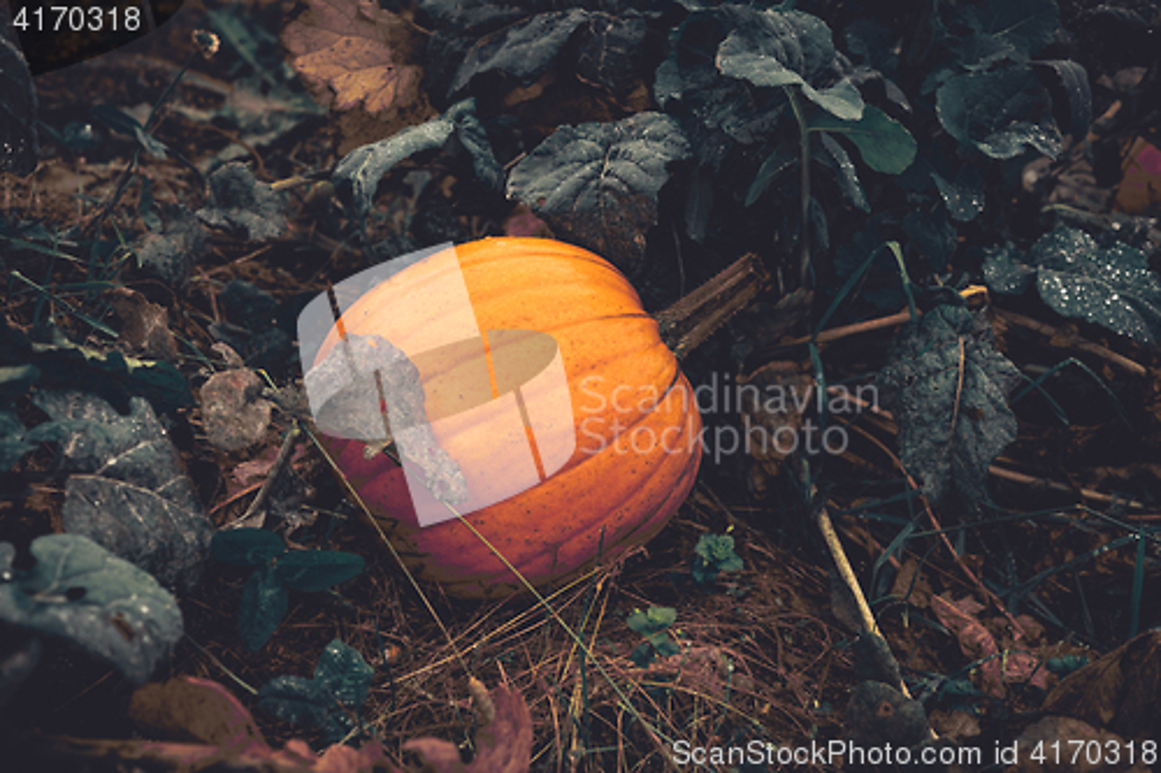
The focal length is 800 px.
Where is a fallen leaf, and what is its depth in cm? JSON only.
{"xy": [131, 488], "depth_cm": 45.9}
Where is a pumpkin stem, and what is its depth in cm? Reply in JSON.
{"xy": [711, 305], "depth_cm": 59.5}
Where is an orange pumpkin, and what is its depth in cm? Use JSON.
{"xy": [600, 425], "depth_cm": 52.3}
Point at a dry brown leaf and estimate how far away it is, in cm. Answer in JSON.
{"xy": [193, 713], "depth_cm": 40.8}
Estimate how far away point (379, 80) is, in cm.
65.0
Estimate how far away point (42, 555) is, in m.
0.39
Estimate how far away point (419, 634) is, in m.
0.54
